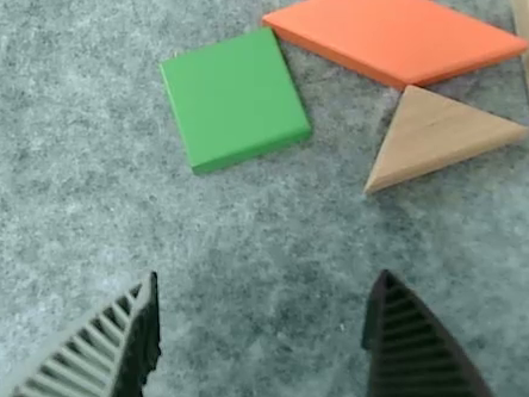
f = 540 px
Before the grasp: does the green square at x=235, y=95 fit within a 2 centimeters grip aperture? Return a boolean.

False

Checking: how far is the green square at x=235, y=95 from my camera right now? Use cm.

The camera is 14.4 centimeters from the green square at x=235, y=95.

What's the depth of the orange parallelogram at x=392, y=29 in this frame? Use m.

Approximately 0.147 meters.

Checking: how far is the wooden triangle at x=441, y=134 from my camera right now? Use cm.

It's 13.7 centimeters away.

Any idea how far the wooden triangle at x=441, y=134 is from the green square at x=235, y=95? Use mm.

That's roughly 53 millimeters.

